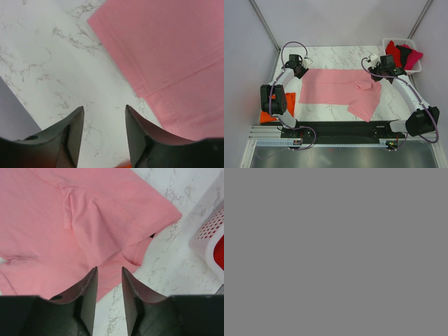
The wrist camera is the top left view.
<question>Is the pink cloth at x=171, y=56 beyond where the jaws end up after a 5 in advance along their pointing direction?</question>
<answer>No.</answer>
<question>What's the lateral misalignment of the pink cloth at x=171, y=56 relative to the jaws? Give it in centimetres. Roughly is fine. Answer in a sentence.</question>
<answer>The TCP must translate sideways to align with the pink cloth at x=171, y=56, by 8 cm right.</answer>
